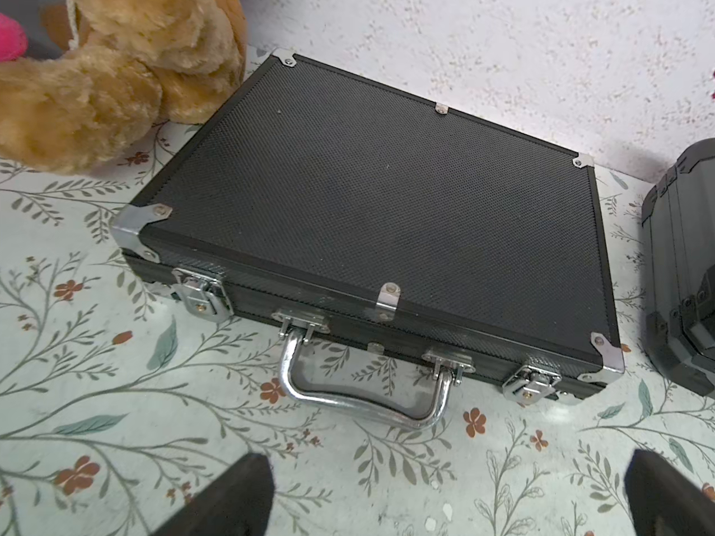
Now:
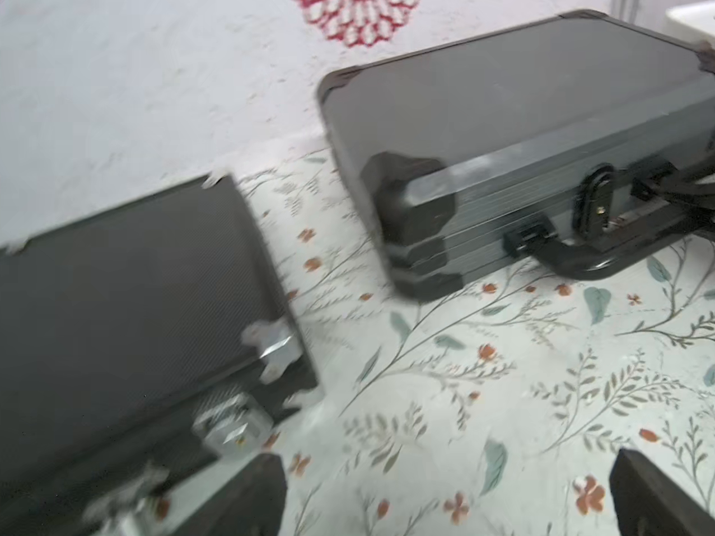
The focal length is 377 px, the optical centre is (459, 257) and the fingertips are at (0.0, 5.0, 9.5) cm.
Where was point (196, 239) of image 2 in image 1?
[559, 209]
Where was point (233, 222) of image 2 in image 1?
[589, 217]
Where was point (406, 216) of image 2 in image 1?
out of view
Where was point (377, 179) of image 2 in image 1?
out of view
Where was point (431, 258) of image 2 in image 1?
out of view
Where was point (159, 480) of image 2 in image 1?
[469, 371]
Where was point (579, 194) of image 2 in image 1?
out of view
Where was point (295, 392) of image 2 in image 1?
[569, 392]
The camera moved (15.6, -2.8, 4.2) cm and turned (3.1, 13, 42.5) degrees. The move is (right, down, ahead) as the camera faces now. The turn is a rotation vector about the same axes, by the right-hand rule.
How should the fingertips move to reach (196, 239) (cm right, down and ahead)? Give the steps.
Match in image 1: (559, 209)
Lens distortion: small
Corrected for the turn = (559, 209) rotated by (-3.1, -13, -42.5) degrees = (429, 205)
Shift in x = 429 - 196 = 233 px
Pixels from centre = 429 - 459 = -30 px
Depth = (focal length · move right - pixels from centre · move ahead) / shift = (377 · 15.6 - (-30) · 4.2) / 233 = (5881.2 - (-126)) / 233 = 6007.2 / 233 = 25.8 cm
Right of the camera = (x - centre x) · depth / focal length = (196 - 459) · 25.8 / 377 = -18.0 cm
Down from the camera = (y - centre y) · depth / focal length = (239 - 257) · 25.8 / 377 = -1.2 cm
From the fingertips = (right, down, depth) - fingertips = (-18.0, -1.2, 25.8) - (0.0, 5.0, 9.5) = (-18.0, -6.2, 16.3) cm
Between the fingers? no
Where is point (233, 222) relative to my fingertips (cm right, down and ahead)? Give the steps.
Match in image 1: (589, 217)
Lens distortion: small
Corrected for the turn = (589, 217) rotated by (-3.1, -13, -42.5) degrees = (455, 193)
Shift in x = 455 - 233 = 222 px
Pixels from centre = 455 - 459 = -4 px
Depth = (focal length · move right - pixels from centre · move ahead) / shift = (377 · 15.6 - (-4) · 4.2) / 222 = (5881.2 - (-16.8)) / 222 = 5898 / 222 = 26.6 cm
Right of the camera ≈ -15.9 cm
Down from the camera ≈ -2.3 cm
From the fingertips = (right, down, depth) - fingertips = (-15.9, -2.3, 26.6) - (0.0, 5.0, 9.5) = (-15.9, -7.3, 17.1) cm
Between the fingers? no
